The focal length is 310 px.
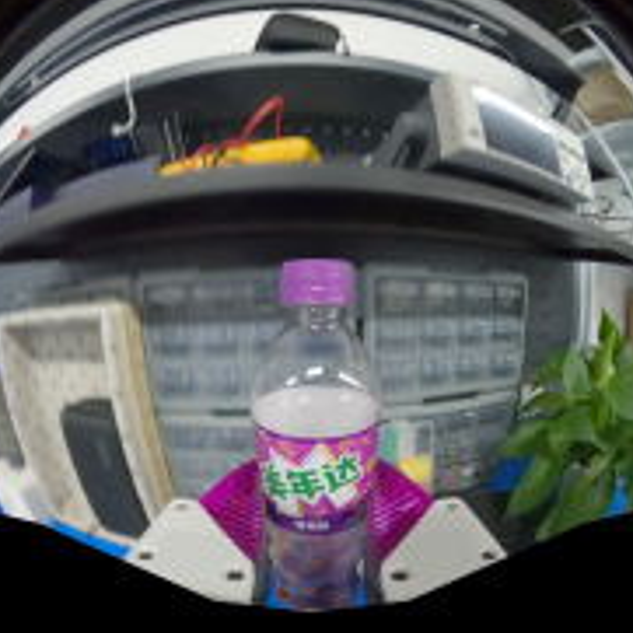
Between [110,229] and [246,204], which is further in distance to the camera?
[110,229]

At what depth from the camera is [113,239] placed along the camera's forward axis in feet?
1.40

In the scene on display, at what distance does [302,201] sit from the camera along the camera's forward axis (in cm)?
26.8

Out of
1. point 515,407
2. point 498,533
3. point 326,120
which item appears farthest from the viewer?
point 326,120

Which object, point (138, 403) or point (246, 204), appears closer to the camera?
point (246, 204)

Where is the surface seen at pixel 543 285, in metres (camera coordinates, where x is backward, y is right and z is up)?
(-0.582, 0.547, 0.085)

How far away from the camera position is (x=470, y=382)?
0.40 m

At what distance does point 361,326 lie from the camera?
379mm

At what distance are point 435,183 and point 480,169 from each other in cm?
5.5

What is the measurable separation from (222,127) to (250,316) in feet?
1.26

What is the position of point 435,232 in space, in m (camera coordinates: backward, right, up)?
(-0.520, 0.218, 0.157)

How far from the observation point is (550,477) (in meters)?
0.24

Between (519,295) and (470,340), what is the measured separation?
0.12m

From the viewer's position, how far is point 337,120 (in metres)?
0.48

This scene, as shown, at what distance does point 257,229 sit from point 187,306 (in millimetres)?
209

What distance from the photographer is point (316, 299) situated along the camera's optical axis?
0.359ft

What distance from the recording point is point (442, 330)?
389 mm

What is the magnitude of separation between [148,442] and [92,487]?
0.12 m

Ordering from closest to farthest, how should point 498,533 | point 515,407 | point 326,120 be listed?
point 498,533, point 515,407, point 326,120

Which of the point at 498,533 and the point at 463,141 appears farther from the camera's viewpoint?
the point at 498,533

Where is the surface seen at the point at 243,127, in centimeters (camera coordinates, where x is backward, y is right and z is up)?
(-48.0, -13.4, 35.5)

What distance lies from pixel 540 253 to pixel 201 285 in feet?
2.35

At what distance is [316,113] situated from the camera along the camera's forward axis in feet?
1.49
